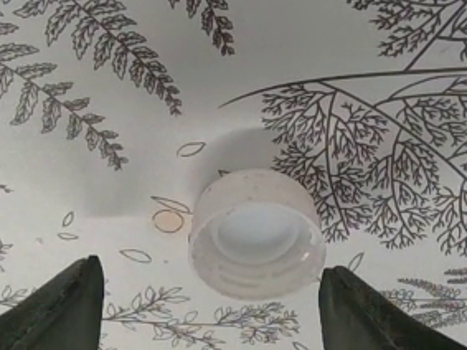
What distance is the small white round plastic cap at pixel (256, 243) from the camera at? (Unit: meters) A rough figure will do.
0.15 m
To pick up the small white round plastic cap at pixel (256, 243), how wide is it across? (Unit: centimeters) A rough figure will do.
3 cm
